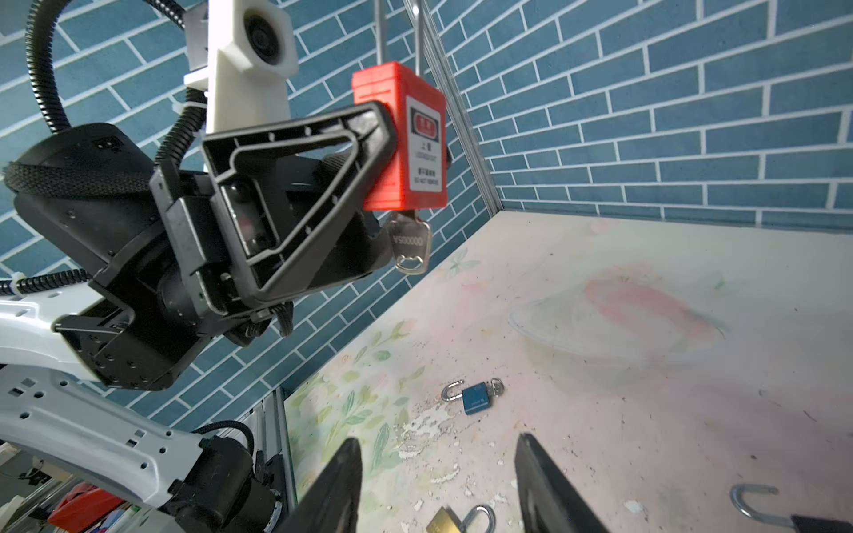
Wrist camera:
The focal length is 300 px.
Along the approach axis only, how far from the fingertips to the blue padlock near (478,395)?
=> 9.4 in
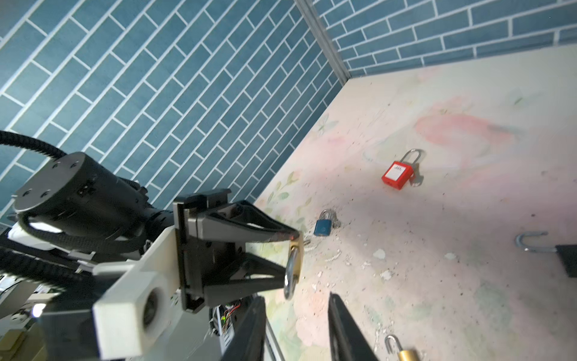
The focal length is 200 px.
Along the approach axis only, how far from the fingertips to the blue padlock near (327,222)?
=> 12.4 in
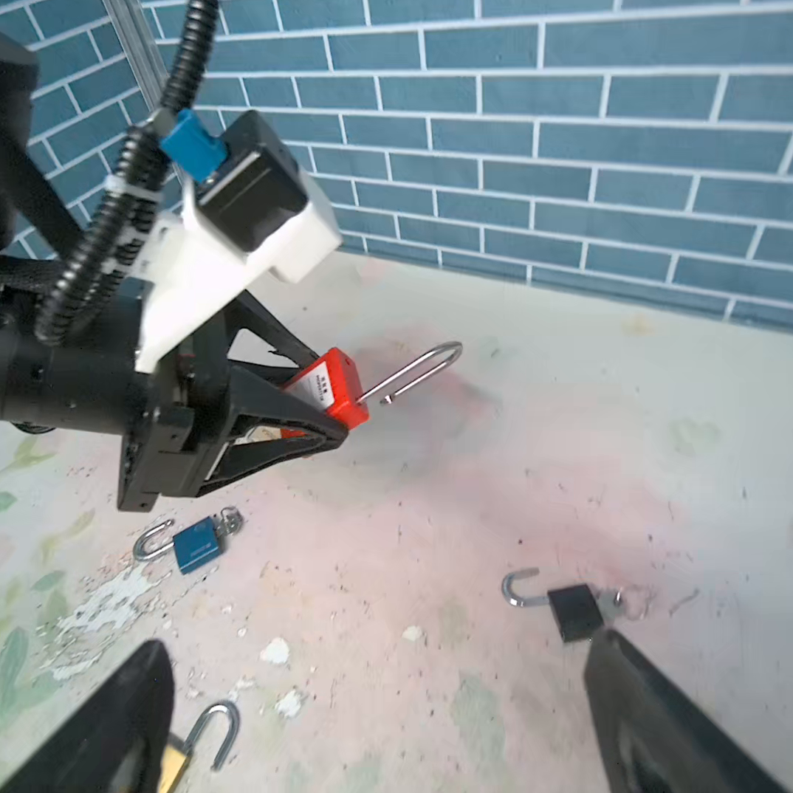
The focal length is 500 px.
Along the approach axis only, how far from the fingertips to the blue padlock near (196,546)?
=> 10.0 in
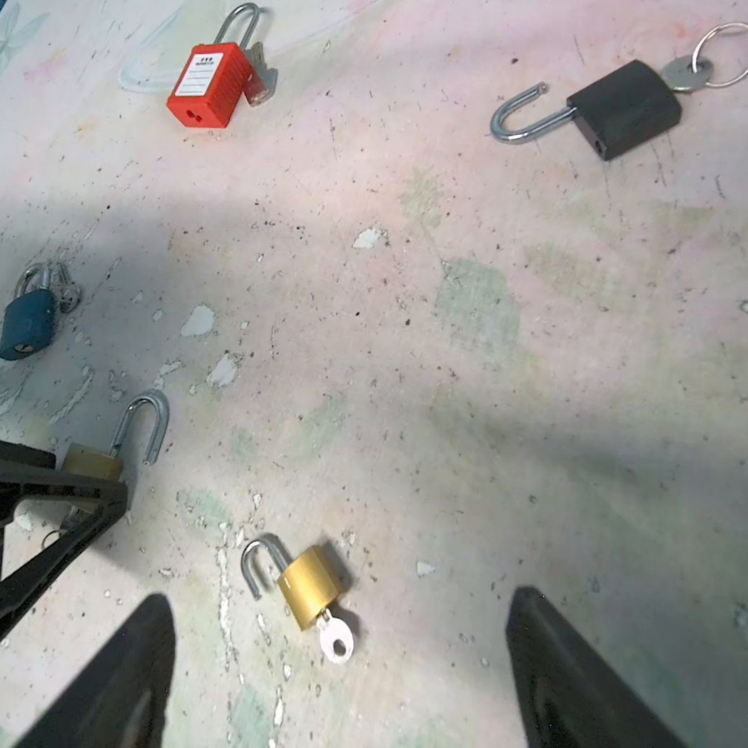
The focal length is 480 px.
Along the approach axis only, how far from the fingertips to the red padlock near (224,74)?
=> 10.8 in
